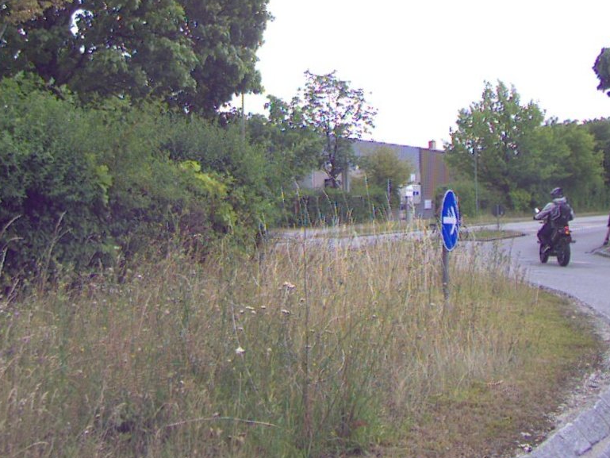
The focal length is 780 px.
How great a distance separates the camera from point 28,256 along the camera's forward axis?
21.1ft

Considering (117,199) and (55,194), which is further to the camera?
(117,199)

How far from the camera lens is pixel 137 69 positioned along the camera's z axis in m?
12.1

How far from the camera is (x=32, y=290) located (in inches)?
235

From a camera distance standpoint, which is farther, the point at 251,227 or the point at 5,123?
the point at 251,227

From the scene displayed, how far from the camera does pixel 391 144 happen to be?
55493 millimetres

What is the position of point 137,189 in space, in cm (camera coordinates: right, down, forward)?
(-166, -37, 756)

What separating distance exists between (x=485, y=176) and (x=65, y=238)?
76.1 metres

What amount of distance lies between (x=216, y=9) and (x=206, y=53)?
1.07 meters

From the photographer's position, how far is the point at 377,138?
185 feet

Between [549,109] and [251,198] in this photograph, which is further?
[549,109]

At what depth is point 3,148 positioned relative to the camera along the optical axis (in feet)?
19.9

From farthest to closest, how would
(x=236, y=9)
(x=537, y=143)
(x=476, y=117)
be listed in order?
(x=537, y=143) → (x=476, y=117) → (x=236, y=9)

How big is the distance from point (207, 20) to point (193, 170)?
547cm

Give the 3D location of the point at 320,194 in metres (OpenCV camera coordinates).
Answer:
(0.76, -2.01, 46.94)

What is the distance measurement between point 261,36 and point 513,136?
57781 millimetres

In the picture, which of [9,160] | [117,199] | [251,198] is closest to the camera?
[9,160]

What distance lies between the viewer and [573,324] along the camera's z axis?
293 inches

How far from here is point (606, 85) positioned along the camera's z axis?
1016 inches

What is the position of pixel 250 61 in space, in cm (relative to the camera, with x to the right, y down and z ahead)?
(-118, -341, 1638)

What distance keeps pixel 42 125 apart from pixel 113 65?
5775 mm

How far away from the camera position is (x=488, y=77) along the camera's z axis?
233 ft

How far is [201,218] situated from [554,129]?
256 ft
